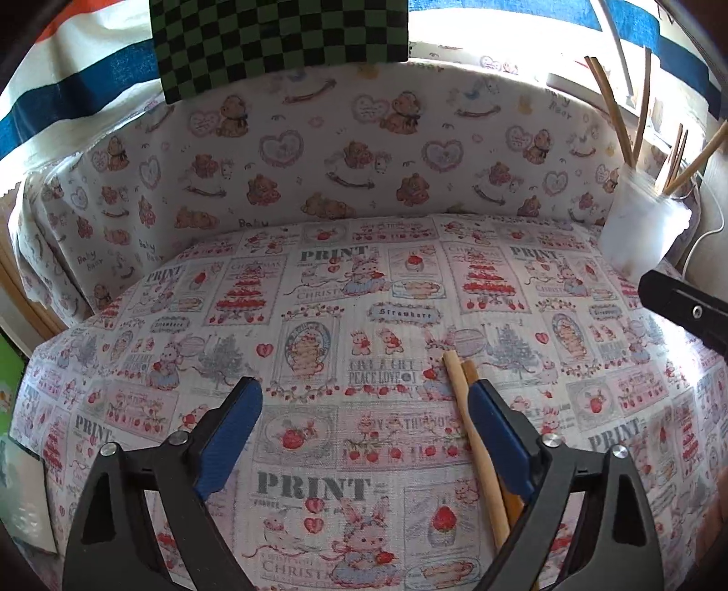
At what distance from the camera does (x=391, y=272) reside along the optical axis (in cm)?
19.1

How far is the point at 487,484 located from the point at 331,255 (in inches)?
7.31

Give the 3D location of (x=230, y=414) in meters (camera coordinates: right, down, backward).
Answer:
(-0.045, 0.038, -0.082)

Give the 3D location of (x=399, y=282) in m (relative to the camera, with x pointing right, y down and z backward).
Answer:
(0.025, -0.014, -0.184)

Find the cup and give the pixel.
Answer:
[642,227]

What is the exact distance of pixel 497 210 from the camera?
0.806ft

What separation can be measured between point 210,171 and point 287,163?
0.227ft

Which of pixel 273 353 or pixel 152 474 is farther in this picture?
pixel 273 353

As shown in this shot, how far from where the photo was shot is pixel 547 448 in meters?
0.06

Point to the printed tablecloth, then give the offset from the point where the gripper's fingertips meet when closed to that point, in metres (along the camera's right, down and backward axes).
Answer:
(319, 318), offset (-0.026, -0.025, -0.040)

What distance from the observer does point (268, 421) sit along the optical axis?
0.13 metres

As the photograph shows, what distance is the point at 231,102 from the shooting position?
15.2 centimetres

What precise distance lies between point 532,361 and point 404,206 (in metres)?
0.17

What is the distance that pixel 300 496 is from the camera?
10.5cm

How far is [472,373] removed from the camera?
0.14m

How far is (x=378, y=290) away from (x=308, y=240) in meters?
0.09

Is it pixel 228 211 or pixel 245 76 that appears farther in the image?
pixel 228 211

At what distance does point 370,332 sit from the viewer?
0.524ft

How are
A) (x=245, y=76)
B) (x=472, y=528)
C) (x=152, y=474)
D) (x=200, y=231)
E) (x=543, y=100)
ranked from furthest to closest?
(x=200, y=231)
(x=543, y=100)
(x=245, y=76)
(x=472, y=528)
(x=152, y=474)
